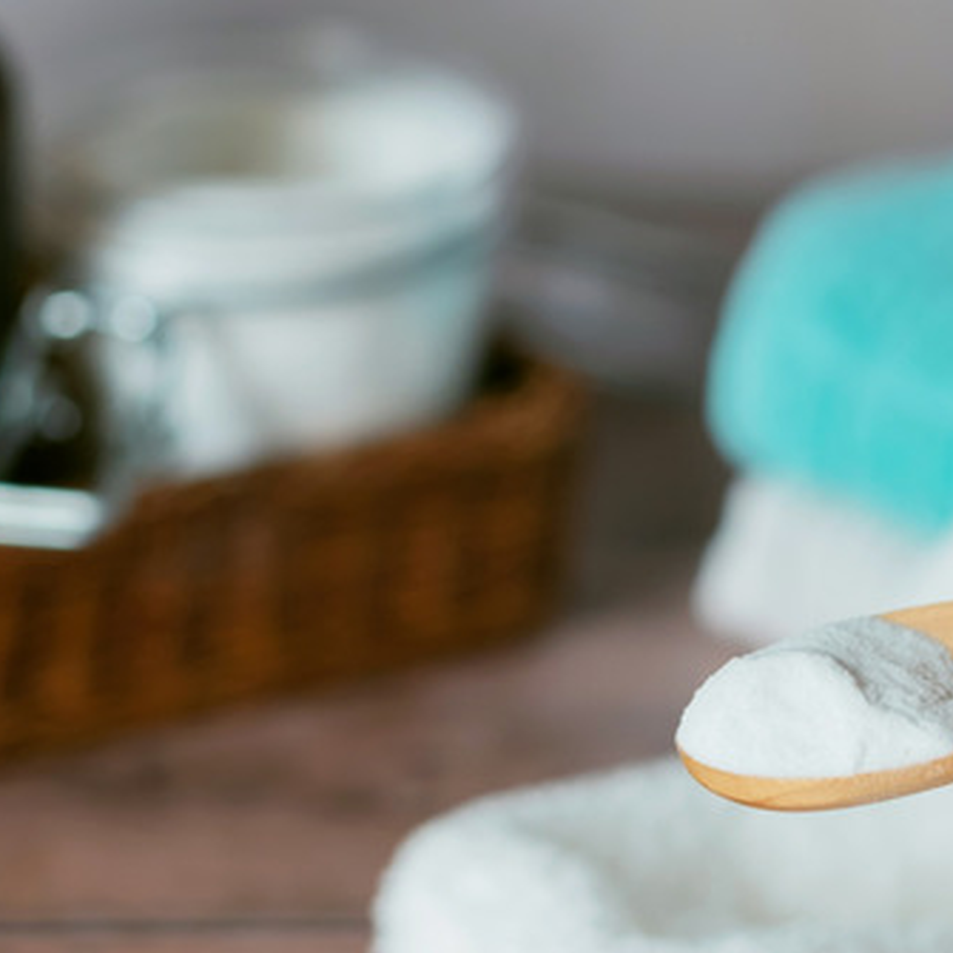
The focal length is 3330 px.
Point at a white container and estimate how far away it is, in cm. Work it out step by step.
Location: (294, 246)
Edges: (78, 274), (499, 217)
Size in pixels = √((499 - 78)² + (274 - 217)²) = 425 px
Real size ≈ 8.2 cm
Depth = focal length · real size / size in pixels = 3330 · 8.2 / 425 = 64.2 cm
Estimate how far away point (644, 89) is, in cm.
87.1
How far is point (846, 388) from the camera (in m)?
0.62
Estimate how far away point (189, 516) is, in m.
0.63
